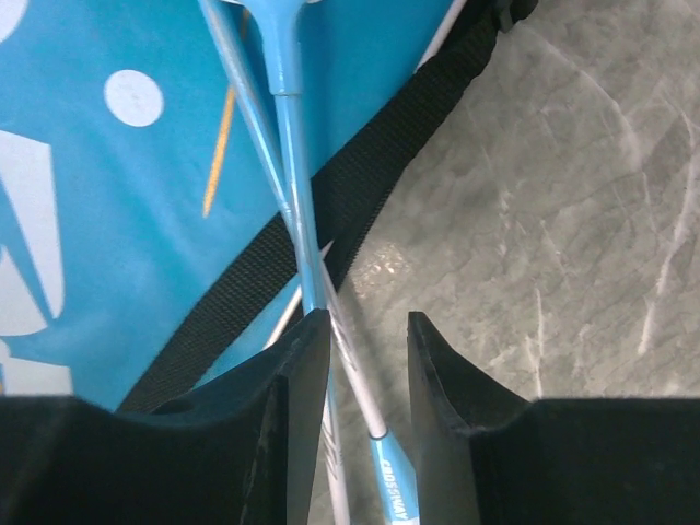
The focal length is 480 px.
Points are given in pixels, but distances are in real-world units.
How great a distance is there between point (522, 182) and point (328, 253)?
0.072 metres

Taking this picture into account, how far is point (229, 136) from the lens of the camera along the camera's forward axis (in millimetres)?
155

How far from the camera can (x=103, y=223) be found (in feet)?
0.553

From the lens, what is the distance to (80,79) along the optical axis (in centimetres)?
14.6

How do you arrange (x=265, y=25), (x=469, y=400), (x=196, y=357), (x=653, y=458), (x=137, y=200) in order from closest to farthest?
(x=653, y=458) < (x=469, y=400) < (x=265, y=25) < (x=137, y=200) < (x=196, y=357)

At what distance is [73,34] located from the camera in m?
0.140

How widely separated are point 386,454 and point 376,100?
0.150 metres

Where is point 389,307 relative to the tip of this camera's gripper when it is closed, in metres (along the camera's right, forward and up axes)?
(0.011, 0.037, 0.000)

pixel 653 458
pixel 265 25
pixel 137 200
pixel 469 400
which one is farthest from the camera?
pixel 137 200

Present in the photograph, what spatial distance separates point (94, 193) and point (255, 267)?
0.189ft

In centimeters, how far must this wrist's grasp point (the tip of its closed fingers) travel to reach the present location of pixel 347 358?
5.1

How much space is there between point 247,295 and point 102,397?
0.083m

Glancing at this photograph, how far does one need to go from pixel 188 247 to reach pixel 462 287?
0.102m

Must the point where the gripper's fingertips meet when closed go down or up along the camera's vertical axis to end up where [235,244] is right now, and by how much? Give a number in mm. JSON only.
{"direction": "up", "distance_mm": 24}

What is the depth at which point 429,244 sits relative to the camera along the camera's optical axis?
0.174m

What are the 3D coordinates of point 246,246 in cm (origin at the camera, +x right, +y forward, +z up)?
(-3.6, 17.2, 0.6)

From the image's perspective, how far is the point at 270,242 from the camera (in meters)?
0.170

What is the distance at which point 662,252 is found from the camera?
0.557 feet

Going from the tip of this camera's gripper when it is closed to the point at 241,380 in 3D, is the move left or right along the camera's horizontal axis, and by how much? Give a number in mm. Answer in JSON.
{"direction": "left", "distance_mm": 26}

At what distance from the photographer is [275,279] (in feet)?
0.576

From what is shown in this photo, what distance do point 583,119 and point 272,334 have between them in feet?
0.443

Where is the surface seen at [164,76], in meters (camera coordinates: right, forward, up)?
(-0.056, 0.146, 0.056)

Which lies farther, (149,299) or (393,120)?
(149,299)

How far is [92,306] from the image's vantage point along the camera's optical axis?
18.4 cm

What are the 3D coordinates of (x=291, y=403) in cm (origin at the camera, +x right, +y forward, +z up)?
(-1.1, 9.0, -2.6)

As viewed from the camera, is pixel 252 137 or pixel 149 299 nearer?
pixel 252 137

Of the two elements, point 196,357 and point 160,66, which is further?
point 196,357
